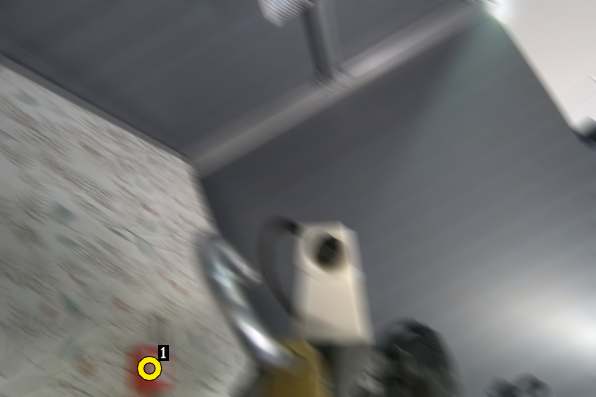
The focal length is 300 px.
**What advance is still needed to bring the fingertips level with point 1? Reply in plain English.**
In the pointing direction, the distance still to close between the jaws and point 1 is 7.8 in.

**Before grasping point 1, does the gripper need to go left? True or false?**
true

